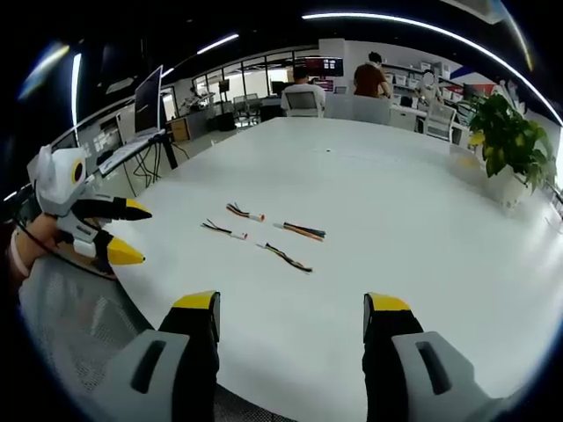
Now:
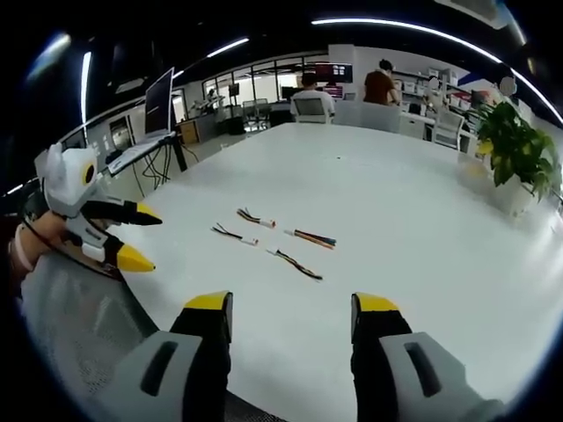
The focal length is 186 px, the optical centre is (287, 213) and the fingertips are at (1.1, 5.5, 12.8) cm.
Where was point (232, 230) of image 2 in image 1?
[222, 225]
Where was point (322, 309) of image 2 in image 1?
[313, 302]
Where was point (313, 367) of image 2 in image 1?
[307, 363]
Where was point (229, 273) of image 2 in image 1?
[219, 269]
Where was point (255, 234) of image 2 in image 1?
[244, 228]
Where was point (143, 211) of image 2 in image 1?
[133, 206]
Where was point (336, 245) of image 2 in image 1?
[325, 237]
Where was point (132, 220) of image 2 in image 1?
[122, 215]
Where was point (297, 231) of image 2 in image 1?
[287, 224]
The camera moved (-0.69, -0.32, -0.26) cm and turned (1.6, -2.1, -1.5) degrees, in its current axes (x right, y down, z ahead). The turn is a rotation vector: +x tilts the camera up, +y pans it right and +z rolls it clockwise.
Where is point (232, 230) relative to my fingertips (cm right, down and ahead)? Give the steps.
Match in image 1: (222, 225)
Lens distortion: small
Without the rotation = (222, 225) rotated by (-1.6, 2.1, 1.5) degrees = (229, 228)
Disparity in x = 229 − 232 = -3 px, too small to triangulate
Estimated depth ≈ 31.8 cm
Right of the camera ≈ -9.8 cm
Down from the camera ≈ 3.1 cm
Offset = (right, down, depth) − fingertips = (-9.8, 3.1, 31.8) − (1.1, 5.5, 12.8) = (-10.9, -2.4, 19.0) cm
Between the fingers? no
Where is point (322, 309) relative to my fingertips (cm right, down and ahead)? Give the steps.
Match in image 1: (313, 302)
Lens distortion: too large to triangulate
Estimated depth ≈ 19.2 cm
Right of the camera ≈ 4.0 cm
Down from the camera ≈ 11.0 cm
Offset = (right, down, depth) − fingertips = (4.0, 11.0, 19.2) − (1.1, 5.5, 12.8) = (2.9, 5.5, 6.4) cm
Between the fingers? no
